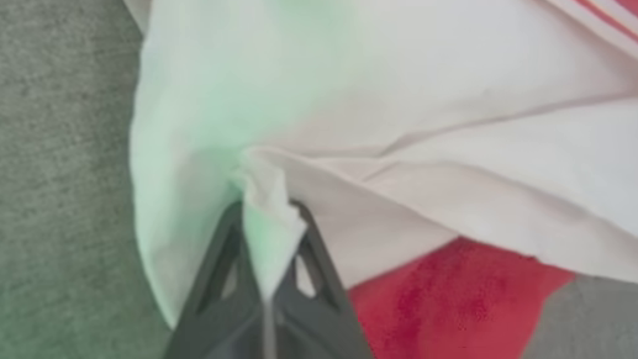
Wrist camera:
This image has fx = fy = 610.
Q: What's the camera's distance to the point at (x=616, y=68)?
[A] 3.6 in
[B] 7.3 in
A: B
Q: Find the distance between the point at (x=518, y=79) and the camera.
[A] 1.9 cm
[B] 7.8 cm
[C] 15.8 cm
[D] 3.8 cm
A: C
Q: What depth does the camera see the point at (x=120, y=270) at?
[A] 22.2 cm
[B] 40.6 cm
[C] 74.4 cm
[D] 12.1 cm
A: D
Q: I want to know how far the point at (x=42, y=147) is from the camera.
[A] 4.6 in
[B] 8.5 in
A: A
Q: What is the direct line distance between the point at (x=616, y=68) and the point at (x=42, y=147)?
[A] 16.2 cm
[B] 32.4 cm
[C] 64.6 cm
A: A
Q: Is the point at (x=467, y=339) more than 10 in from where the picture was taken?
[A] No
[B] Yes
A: A
